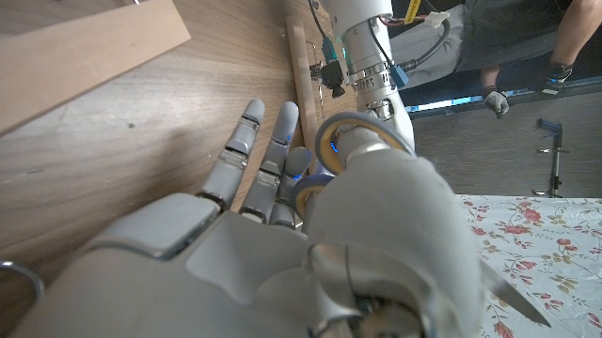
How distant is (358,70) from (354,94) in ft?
1.080

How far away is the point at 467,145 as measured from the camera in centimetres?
170.8

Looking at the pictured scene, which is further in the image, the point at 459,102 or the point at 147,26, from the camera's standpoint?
the point at 459,102

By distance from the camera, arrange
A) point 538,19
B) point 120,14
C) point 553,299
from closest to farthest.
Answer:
point 120,14 → point 553,299 → point 538,19

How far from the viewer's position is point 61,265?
11.6cm

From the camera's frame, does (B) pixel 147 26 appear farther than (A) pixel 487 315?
No

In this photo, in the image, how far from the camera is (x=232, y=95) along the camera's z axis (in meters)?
0.219

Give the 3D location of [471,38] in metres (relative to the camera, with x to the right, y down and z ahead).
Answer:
(0.946, -0.725, 1.187)

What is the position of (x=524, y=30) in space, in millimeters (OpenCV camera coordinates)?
(1142, -701, 1089)

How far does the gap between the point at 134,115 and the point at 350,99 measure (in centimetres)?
48.3

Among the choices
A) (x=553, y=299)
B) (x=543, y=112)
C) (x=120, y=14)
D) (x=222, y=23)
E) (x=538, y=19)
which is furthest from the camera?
(x=543, y=112)

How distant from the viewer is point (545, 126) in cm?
146.6

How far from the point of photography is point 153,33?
0.145m

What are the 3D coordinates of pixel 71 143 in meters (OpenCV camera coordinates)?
(-0.134, -0.017, 0.120)

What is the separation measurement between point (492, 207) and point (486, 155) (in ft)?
3.293

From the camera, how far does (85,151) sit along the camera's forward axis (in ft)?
0.407

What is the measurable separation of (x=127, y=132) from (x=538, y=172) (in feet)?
7.569

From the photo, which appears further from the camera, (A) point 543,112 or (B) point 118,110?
(A) point 543,112

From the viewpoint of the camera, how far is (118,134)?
13.8 cm

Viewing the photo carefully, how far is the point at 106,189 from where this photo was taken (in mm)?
132

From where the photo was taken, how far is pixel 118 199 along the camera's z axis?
137mm

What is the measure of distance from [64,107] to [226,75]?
0.409ft

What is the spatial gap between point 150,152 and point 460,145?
2.117 metres
